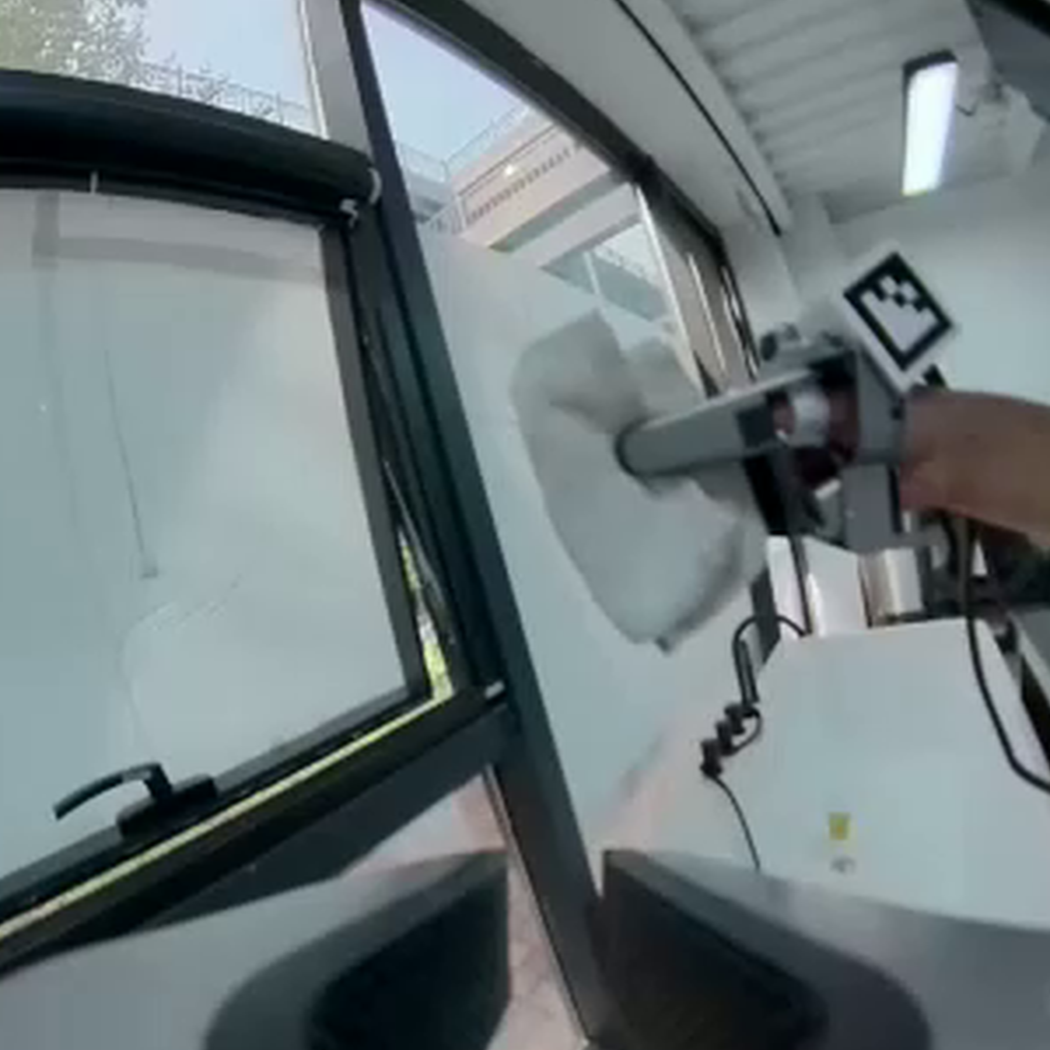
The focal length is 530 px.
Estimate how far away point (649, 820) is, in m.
0.982
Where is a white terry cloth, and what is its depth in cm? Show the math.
Pixel: (673, 547)
Edges: (559, 329), (709, 618)
Size in pixels = sqrt((709 - 559)^2 + (618 - 329)^2) = 326 px
Physical size: about 15.9 cm
Depth = focal length * physical size / size in pixels = 530 * 15.9 / 326 = 25.8 cm
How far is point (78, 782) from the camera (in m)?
0.404
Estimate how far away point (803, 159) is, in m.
2.070
